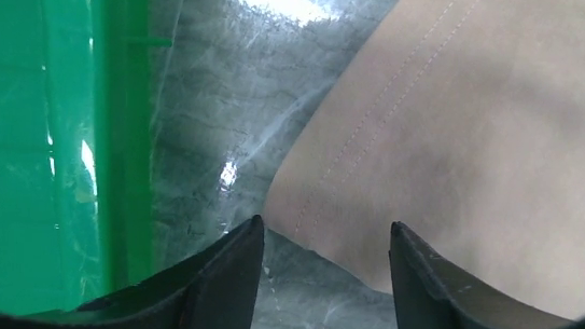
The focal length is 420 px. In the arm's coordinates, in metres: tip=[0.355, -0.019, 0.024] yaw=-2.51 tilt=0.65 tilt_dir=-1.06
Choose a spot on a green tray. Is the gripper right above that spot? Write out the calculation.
Green tray: at (74, 42)
Where the gripper would land: (324, 218)
Error right in the picture ≈ -0.051 m
Error up in the picture ≈ 0.059 m
Picture right, in the arm's axes = (cos(yaw), sin(yaw)) = (cos(-2.51), sin(-2.51)) = (-0.807, -0.590)
Picture up, in the arm's axes = (-sin(yaw), cos(yaw)) = (0.590, -0.807)
Move = error right × picture right + error up × picture up = -0.051 × (-0.807, -0.590) + 0.059 × (0.590, -0.807) = (0.076, -0.018) m
Target = tip + move = (0.355, -0.019) + (0.076, -0.018) = (0.431, -0.037) m
Length of the move = √(0.076² + (-0.018)²) = 0.078 m
Lined up (within 0.02 m)? 0.078 ≥ 0.02, so no
